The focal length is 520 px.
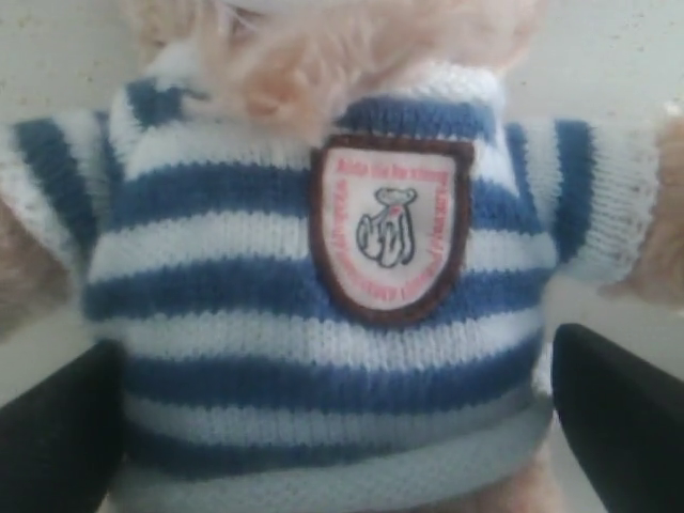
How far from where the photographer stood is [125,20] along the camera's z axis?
172 mm

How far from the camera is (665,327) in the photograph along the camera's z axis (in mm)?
212

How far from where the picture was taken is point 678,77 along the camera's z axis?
0.657ft

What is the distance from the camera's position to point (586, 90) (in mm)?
195

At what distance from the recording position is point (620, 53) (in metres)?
0.197

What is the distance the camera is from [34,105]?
167 millimetres

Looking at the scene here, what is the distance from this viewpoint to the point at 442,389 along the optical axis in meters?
0.088

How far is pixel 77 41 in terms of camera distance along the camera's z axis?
0.560 ft

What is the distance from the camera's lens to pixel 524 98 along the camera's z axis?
0.192 metres

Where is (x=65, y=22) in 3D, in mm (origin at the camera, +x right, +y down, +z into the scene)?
(-88, -67, 171)

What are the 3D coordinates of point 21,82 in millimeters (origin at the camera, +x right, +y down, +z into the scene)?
(-100, -47, 167)
